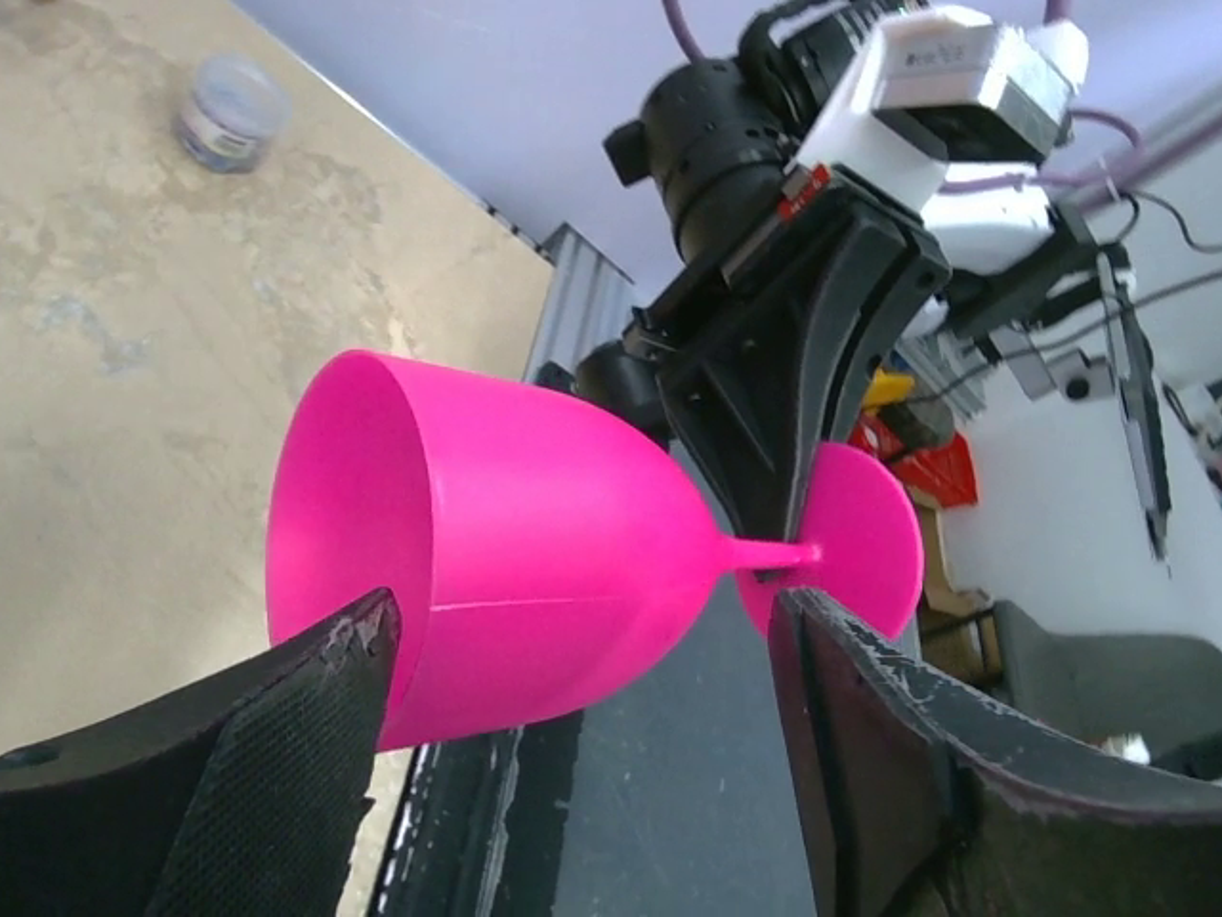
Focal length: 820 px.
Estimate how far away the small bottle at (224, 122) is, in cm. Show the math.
True span ≈ 7.6 cm
Endpoints: (199, 159), (260, 69)
Span in the image = sqrt((260 - 199)^2 + (159 - 69)^2) = 109 px
Distance from the camera = focal length * true span / span in the image = 820 * 7.6 / 109 = 57.2 cm
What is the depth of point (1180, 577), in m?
2.328
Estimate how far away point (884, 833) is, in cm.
9.9
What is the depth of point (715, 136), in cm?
31.2
